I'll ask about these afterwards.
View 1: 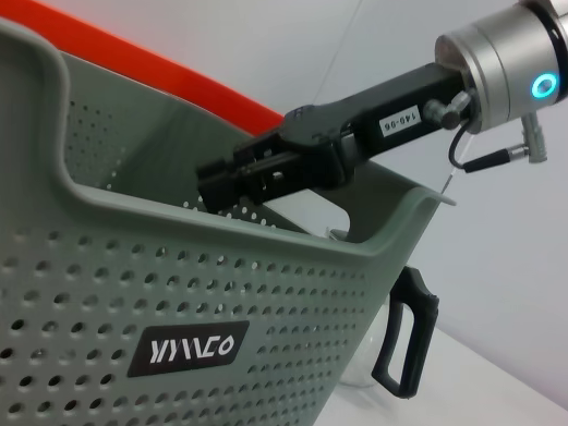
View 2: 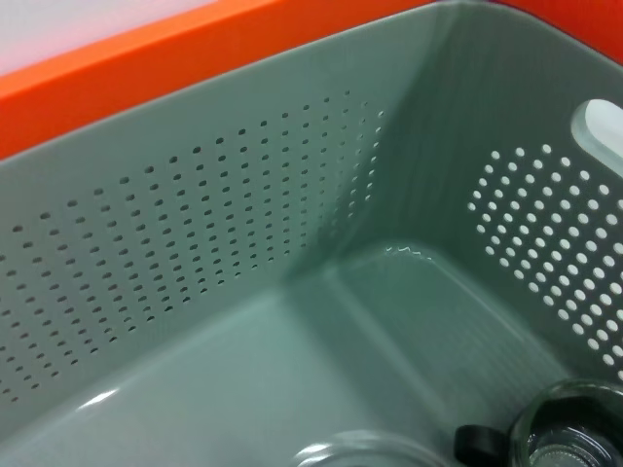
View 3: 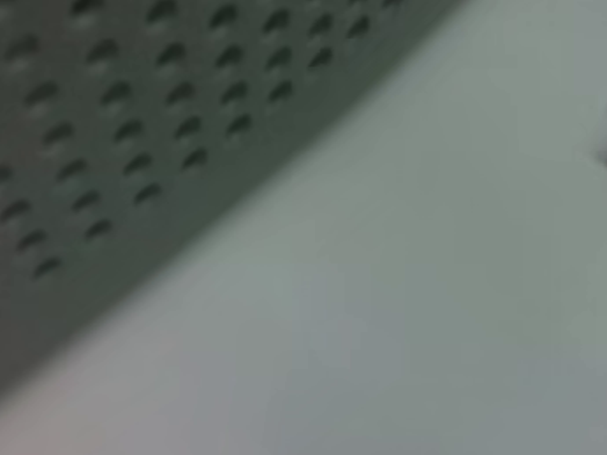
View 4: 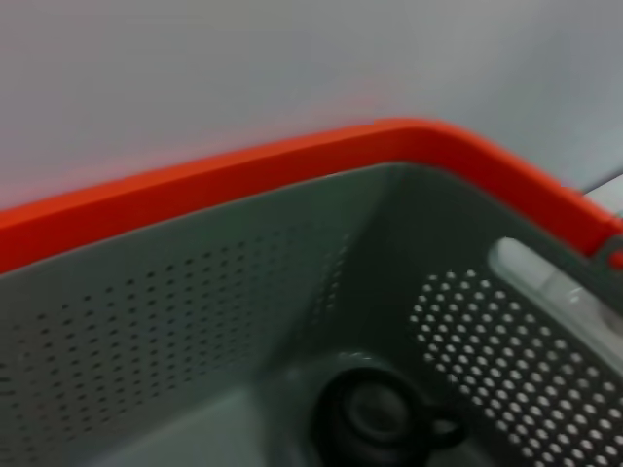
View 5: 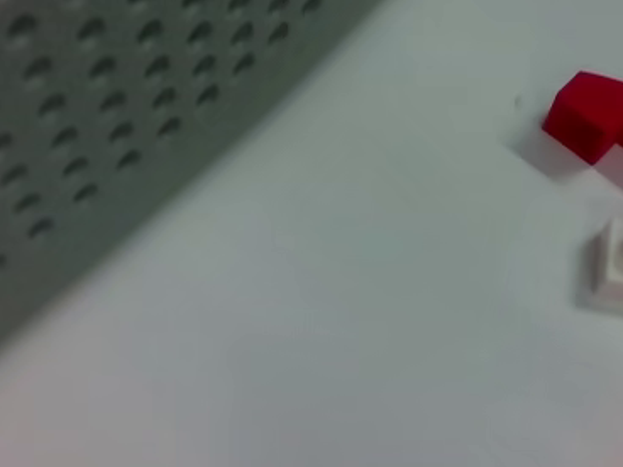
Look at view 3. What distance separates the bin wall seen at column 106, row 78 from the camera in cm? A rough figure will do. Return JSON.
{"estimate_cm": 15}

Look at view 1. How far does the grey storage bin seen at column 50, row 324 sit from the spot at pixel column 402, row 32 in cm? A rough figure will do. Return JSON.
{"estimate_cm": 60}

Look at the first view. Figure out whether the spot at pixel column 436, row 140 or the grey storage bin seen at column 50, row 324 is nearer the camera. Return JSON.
{"estimate": "grey storage bin seen at column 50, row 324"}

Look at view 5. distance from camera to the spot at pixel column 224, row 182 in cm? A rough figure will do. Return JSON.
{"estimate_cm": 24}

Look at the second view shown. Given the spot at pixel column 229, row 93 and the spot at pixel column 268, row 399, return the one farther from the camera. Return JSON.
{"estimate": "spot at pixel column 268, row 399"}

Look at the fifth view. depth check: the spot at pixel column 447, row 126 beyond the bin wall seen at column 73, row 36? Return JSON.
{"estimate": true}

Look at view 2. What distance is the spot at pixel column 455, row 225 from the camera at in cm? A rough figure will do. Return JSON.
{"estimate_cm": 34}

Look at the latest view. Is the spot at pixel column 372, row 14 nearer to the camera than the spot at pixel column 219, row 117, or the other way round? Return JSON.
{"estimate": "spot at pixel column 219, row 117"}

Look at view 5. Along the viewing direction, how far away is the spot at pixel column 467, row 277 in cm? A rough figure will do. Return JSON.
{"estimate_cm": 23}

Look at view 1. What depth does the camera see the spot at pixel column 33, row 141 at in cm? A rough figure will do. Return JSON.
{"estimate_cm": 17}

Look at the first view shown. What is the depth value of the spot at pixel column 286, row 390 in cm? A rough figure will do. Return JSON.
{"estimate_cm": 34}

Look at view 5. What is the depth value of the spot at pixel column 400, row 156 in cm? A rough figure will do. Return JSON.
{"estimate_cm": 24}

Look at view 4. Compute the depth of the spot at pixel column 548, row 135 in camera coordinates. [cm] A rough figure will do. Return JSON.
{"estimate_cm": 50}

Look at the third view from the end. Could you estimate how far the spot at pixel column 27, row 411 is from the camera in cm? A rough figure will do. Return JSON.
{"estimate_cm": 21}

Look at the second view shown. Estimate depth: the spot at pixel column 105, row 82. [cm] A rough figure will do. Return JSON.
{"estimate_cm": 19}

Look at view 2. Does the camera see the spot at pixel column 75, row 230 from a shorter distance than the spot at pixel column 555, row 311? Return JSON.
{"estimate": true}

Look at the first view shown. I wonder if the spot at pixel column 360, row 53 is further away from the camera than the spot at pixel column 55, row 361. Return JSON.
{"estimate": true}

